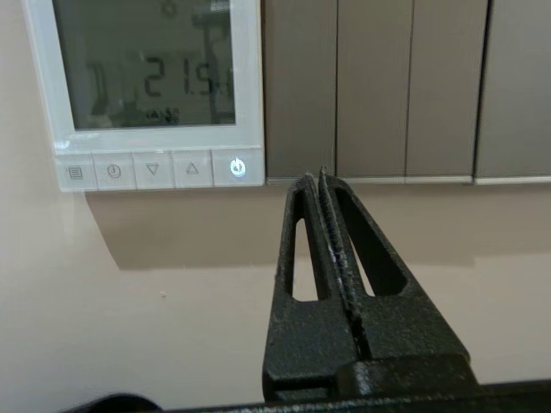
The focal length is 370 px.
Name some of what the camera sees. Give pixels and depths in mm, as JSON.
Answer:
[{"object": "panel", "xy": [55, 86], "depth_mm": 140}]

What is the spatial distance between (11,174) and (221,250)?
103 mm

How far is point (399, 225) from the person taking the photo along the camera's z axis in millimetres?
183

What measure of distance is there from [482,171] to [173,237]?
144 millimetres

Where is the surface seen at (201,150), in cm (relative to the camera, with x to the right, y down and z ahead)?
(-3.1, -2.3, 15.0)

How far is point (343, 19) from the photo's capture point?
141mm

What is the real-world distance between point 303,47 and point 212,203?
0.079m

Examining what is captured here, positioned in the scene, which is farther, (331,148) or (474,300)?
(474,300)

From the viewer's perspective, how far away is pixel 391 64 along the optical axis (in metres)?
0.147

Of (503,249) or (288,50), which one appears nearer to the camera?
(288,50)

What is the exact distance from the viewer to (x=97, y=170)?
14.9 cm

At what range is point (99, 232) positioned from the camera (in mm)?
174

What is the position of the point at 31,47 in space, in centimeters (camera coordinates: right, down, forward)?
(-10.2, -6.6, 14.9)

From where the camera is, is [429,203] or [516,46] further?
[429,203]

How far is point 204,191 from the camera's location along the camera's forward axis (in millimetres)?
172

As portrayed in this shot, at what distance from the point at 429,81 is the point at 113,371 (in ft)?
0.694

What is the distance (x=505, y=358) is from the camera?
0.210 meters

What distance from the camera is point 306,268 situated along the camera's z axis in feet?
0.611
